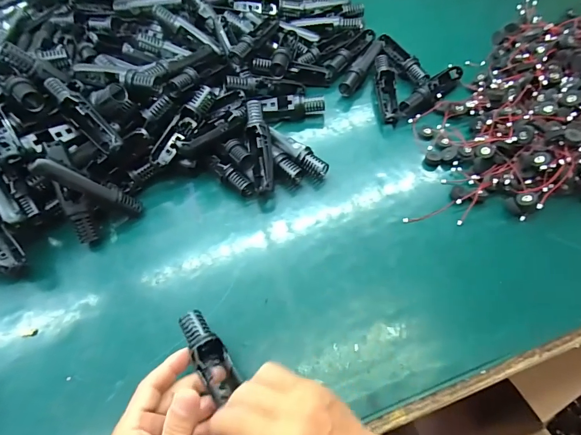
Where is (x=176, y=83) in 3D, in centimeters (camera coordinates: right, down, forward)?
(-14.9, -17.6, 47.2)

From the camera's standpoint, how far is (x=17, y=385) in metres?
0.369

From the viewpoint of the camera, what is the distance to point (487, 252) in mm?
421

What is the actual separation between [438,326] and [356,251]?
0.117m

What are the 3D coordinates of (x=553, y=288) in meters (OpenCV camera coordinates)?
(0.290, 0.078, 0.398)

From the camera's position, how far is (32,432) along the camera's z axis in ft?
1.148

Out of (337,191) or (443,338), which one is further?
(337,191)

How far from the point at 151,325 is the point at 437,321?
30.6 centimetres

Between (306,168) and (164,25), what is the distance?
1.052 feet

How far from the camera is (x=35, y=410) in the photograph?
35.7 centimetres

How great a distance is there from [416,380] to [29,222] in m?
0.459

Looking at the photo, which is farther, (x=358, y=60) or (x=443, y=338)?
(x=358, y=60)

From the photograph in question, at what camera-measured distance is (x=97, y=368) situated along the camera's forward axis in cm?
37.4

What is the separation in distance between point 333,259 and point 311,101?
0.779ft

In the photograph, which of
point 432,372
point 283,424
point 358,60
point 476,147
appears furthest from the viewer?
point 358,60

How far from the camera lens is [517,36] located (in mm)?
554

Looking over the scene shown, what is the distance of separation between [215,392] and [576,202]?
0.474 m

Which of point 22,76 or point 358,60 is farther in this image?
point 358,60

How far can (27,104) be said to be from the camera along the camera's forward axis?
1.319ft

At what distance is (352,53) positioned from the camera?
56.4 cm

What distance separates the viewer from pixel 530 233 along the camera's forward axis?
429 millimetres

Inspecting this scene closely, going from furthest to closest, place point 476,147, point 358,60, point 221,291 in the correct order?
point 358,60 > point 476,147 > point 221,291

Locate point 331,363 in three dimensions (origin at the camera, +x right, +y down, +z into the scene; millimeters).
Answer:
(41, 145, 359)
